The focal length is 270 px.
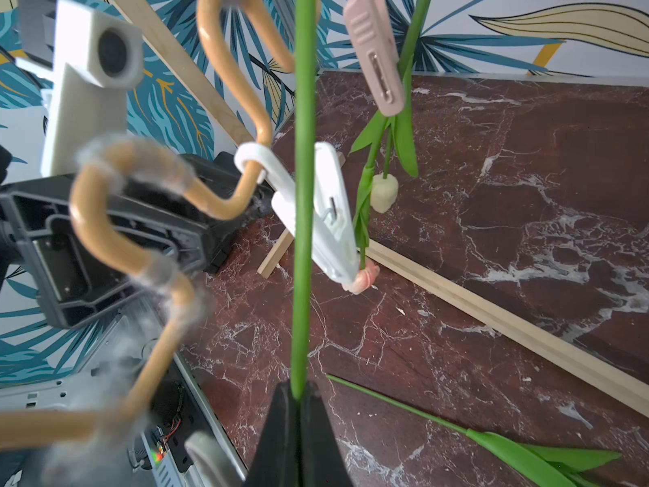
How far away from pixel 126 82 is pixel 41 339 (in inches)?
27.47

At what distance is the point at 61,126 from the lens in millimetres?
125

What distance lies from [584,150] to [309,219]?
0.493 meters

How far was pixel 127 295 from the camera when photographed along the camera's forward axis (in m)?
0.119

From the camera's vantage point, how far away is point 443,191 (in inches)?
17.87

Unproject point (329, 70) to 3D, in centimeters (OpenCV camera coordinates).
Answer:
(1.0, -43.3, 73.3)

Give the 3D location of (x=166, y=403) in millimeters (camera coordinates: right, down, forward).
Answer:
(-266, 249, 432)

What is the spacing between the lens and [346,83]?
0.669 m

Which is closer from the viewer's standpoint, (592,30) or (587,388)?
(587,388)

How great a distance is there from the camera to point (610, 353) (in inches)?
12.33

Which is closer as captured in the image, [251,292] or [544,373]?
[544,373]

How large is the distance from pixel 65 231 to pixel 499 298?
16.62 inches

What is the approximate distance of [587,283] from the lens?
343 mm

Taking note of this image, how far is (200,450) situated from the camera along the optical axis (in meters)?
0.410

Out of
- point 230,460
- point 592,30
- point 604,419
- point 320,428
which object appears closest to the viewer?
point 320,428

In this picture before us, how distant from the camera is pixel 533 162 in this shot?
0.422 metres

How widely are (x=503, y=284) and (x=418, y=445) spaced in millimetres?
209

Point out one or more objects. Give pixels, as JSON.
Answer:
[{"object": "white clip", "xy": [332, 219]}]
